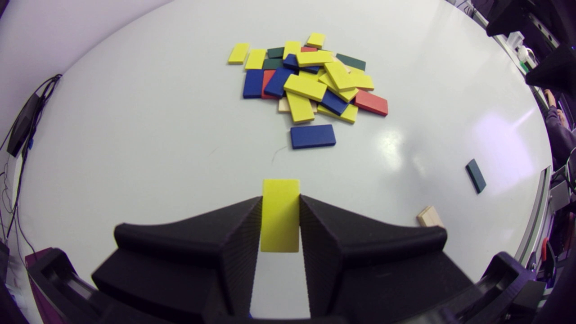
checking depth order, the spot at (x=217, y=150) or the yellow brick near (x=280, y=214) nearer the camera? The yellow brick near (x=280, y=214)
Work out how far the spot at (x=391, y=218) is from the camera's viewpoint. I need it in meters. 0.16m
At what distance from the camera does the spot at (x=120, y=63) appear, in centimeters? 29cm
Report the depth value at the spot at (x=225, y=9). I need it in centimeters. 34cm
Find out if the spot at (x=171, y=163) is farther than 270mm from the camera No
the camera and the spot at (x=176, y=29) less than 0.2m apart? No
